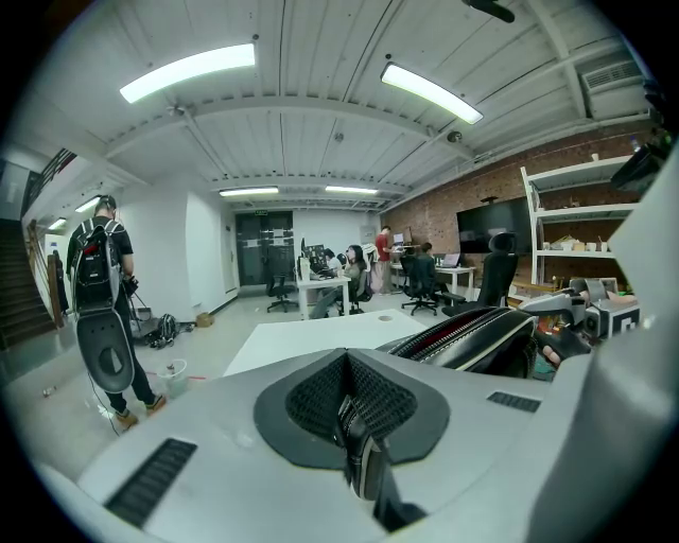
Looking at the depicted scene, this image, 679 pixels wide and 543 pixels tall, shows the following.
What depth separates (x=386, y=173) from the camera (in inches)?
121.09

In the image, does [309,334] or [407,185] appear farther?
[407,185]

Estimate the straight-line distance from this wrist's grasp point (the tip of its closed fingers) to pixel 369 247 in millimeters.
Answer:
2184

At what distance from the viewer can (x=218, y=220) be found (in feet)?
10.117

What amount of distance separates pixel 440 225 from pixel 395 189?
1.463 meters

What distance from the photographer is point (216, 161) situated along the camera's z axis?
198.2cm

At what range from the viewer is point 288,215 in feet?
13.960

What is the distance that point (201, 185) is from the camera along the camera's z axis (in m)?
2.268

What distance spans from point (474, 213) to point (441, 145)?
1.168 meters

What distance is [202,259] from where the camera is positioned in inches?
96.81

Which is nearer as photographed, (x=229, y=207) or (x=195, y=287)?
(x=195, y=287)

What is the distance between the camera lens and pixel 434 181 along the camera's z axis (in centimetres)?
292.9

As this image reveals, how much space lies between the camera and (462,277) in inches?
100.73

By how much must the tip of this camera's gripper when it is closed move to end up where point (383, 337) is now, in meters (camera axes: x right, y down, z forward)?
(0.130, 0.156, 0.371)

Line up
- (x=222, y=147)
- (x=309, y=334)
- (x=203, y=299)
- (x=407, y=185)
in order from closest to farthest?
(x=309, y=334) → (x=222, y=147) → (x=203, y=299) → (x=407, y=185)

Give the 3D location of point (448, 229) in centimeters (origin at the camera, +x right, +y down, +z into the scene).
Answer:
(222.0, -89.0, 286.5)

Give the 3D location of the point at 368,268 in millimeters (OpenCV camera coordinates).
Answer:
(389, -53, 2160)

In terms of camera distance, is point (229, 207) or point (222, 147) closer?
point (222, 147)

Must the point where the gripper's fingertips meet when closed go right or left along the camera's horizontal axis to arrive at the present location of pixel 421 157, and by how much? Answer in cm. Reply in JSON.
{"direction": "right", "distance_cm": 148.6}

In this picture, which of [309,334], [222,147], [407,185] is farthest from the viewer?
[407,185]

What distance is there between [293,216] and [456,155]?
4.066 metres

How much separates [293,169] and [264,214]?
1.825m

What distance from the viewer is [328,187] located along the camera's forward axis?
310.9cm

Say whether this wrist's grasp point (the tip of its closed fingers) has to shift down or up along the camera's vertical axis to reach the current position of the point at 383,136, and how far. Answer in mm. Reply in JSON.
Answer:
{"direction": "up", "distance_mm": 2112}

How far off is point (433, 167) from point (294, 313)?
401.6 cm

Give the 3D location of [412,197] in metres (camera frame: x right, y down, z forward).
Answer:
(1.801, -1.884, 3.592)

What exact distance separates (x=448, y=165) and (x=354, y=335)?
3.765m
